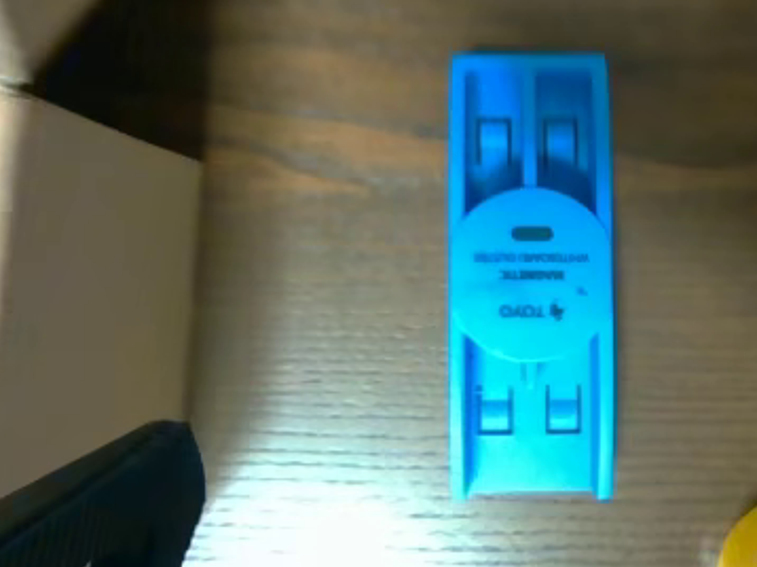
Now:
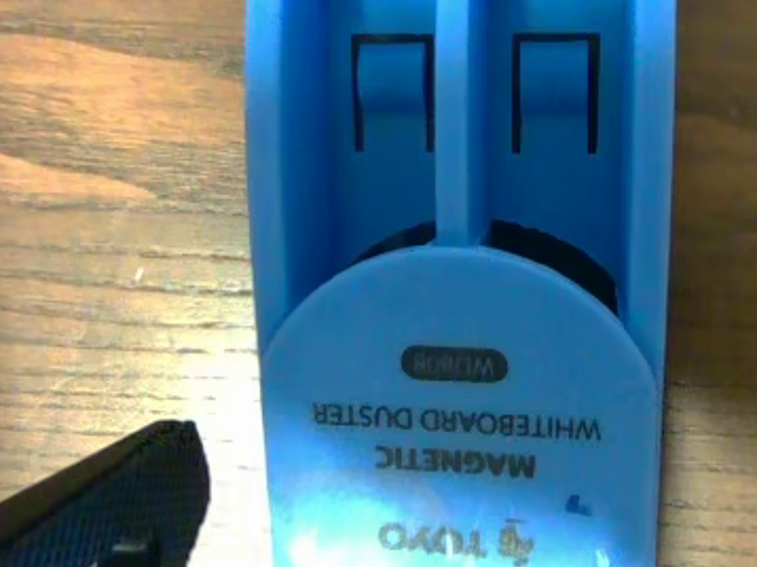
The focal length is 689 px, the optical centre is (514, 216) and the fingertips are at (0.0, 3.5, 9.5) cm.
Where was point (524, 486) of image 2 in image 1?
[560, 284]
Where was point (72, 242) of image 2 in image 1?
[330, 216]
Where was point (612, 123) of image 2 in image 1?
[585, 152]
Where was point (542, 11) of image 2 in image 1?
[554, 110]
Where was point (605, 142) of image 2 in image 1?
[582, 159]
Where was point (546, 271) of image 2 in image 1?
[567, 197]
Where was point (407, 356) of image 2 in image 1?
[513, 231]
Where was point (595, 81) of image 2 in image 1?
[577, 137]
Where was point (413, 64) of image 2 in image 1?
[502, 130]
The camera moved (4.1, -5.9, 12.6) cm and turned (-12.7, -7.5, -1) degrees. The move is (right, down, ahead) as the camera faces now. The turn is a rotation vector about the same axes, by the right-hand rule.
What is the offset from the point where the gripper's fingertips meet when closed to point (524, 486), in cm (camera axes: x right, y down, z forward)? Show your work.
Match in image 1: (560, 284)
Lens distortion: small
Without the rotation = (560, 284) rotated by (12.7, 7.5, 1) degrees = (653, 132)
Parallax in y = 132 − 486 = -354 px
Pixels from centre = 132 − 216 = -84 px
Depth = (focal length × move down − pixels from centre × move ahead) / parallax = (689 × (-5.9) − (-84) × 12.6) / (-354) = (-4065.1 − (-1058.4)) / (-354) = -3006.7 / (-354) = 8.5 cm
Right of the camera = (x − centre x) × depth / focal length = (524 − 514) × 8.5 / 689 = 0.1 cm
Down from the camera = (y − centre y) × depth / focal length = (486 − 216) × 8.5 / 689 = 3.3 cm
Offset = (right, down, depth) − fingertips = (0.1, 3.3, 8.5) − (0.0, 3.5, 9.5) = (0.1, -0.2, -1.0) cm
Between the fingers? yes
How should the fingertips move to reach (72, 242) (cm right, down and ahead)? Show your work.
Match in image 1: (330, 216)
Lens distortion: small
Without the rotation = (330, 216) rotated by (12.7, 7.5, 1) degrees = (422, 60)
Parallax in x = 422 − 72 = 350 px
Pixels from centre = 422 − 514 = -92 px
Depth = (focal length × move right − pixels from centre × move ahead) / parallax = (689 × 4.1 − (-92) × 12.6) / 350 = (2824.9 − (-1159.2)) / 350 = 3984.1 / 350 = 11.4 cm
Right of the camera = (x − centre x) × depth / focal length = (72 − 514) × 11.4 / 689 = -7.3 cm
Down from the camera = (y − centre y) × depth / focal length = (242 − 216) × 11.4 / 689 = 0.4 cm
Offset = (right, down, depth) − fingertips = (-7.3, 0.4, 11.4) − (0.0, 3.5, 9.5) = (-7.3, -3.1, 1.9) cm
Between the fingers? no
